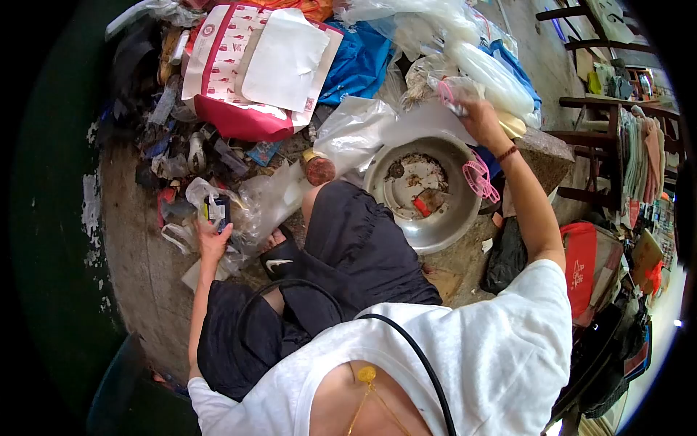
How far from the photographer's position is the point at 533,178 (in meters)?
0.257

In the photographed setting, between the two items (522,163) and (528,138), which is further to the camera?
(528,138)

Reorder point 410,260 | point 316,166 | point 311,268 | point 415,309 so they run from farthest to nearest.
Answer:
1. point 316,166
2. point 410,260
3. point 311,268
4. point 415,309

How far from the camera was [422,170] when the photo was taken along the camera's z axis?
1.974ft

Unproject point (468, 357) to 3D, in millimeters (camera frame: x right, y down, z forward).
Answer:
(103, 123, 146)

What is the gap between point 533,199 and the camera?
252 millimetres

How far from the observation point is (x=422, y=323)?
0.686 ft

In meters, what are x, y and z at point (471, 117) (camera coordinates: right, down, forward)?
(0.203, -0.165, 0.310)

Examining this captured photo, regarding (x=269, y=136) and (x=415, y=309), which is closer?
(x=415, y=309)

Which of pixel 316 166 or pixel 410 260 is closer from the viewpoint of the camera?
pixel 410 260

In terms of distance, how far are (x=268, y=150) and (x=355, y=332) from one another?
0.483 metres

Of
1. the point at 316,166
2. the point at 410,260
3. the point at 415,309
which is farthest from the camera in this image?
the point at 316,166

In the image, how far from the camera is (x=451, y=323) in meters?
0.192

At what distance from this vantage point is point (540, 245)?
0.819 ft

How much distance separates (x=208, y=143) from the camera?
0.502 m

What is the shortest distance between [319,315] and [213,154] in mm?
506

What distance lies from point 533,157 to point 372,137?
1.648 feet

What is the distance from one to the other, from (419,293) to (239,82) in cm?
55.7

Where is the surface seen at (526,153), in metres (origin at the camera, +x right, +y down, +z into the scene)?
(0.524, -0.186, 0.494)

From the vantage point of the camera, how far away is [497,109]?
1.555 feet

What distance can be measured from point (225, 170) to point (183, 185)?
14.9 centimetres

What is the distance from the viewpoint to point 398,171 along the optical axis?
0.602 metres

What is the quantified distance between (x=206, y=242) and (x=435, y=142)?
0.579 metres
